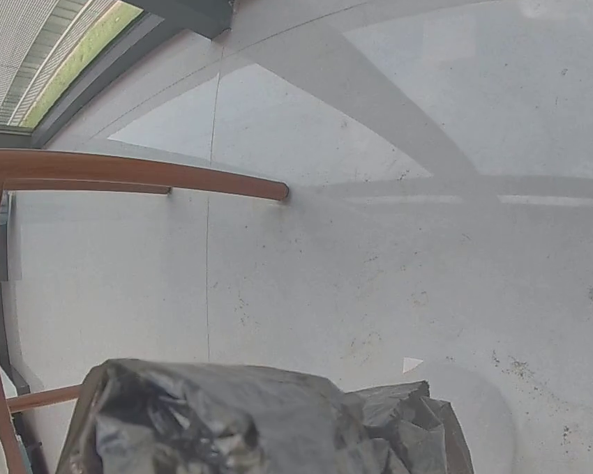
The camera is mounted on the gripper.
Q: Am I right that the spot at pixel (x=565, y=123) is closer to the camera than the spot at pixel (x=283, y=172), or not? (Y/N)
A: Y.
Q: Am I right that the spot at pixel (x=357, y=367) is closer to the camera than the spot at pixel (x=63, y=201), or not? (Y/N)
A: Y.
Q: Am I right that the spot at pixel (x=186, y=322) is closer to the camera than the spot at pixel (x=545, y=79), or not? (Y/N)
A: N.
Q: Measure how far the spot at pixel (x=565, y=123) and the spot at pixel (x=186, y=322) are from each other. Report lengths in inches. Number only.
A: 27.6
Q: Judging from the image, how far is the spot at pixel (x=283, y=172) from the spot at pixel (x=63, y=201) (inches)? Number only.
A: 42.6
